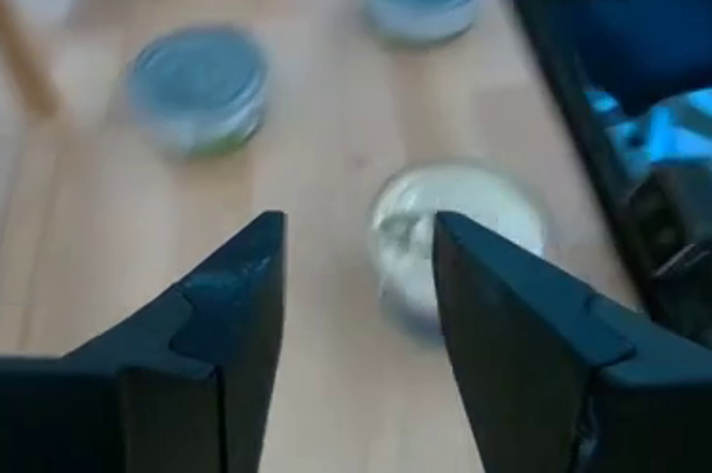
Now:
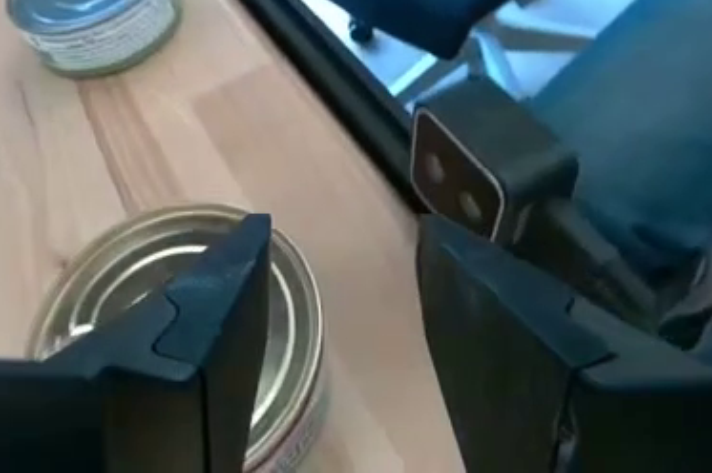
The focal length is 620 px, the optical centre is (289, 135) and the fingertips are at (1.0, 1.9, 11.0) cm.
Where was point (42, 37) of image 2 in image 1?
[381, 4]
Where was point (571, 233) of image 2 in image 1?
out of view
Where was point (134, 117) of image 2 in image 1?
[427, 86]
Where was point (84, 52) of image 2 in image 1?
[404, 24]
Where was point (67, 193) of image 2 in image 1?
[368, 121]
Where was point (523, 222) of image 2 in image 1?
[696, 260]
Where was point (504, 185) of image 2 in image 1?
[692, 232]
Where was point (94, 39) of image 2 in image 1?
[413, 17]
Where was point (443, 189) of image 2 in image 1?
[650, 221]
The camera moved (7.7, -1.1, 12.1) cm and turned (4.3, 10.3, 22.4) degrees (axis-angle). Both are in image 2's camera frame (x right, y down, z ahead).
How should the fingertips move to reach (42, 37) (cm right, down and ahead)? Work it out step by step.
Same point in image 1: (381, 4)
Lens distortion: small
Corrected for the turn = (381, 4) rotated by (-4.3, -10.3, -22.4) degrees = (224, 48)
Shift in x = 224 − 42 = 182 px
Pixels from centre = 224 − 289 = -65 px
Depth = (focal length × move right − pixels from centre × move ahead) / shift = (620 × 7.7 − (-65) × 12.1) / 182 = (4774 − (-786.5)) / 182 = 5560.5 / 182 = 30.6 cm
Right of the camera = (x − centre x) × depth / focal length = (42 − 289) × 30.6 / 620 = -12.2 cm
Down from the camera = (y − centre y) × depth / focal length = (37 − 135) × 30.6 / 620 = -4.8 cm
Offset = (right, down, depth) − fingertips = (-12.2, -4.8, 30.6) − (1.0, 1.9, 11.0) = (-13.2, -6.7, 19.6) cm
If I closed now, would that point be between the fingertips? no
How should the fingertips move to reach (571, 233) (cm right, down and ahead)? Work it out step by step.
Same point in image 1: out of view, so can't triangulate
Depth ≈ 17.0 cm
Right of the camera = (x − centre x) × depth / focal length = (571 − 289) × 17.0 / 620 = 7.7 cm
Down from the camera = (y − centre y) × depth / focal length = (233 − 135) × 17.0 / 620 = 2.7 cm
Offset = (right, down, depth) − fingertips = (7.7, 2.7, 17.0) − (1.0, 1.9, 11.0) = (6.7, 0.8, 6.0) cm
If I closed now, would that point be between the fingertips? no
